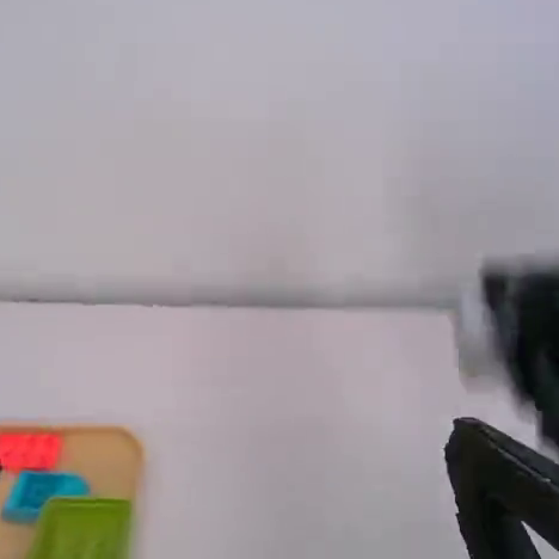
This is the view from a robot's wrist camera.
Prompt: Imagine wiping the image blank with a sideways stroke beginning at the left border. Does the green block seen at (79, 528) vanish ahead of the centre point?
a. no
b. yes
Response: b. yes

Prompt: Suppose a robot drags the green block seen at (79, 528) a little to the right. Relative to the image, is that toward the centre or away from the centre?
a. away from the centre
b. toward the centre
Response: b. toward the centre

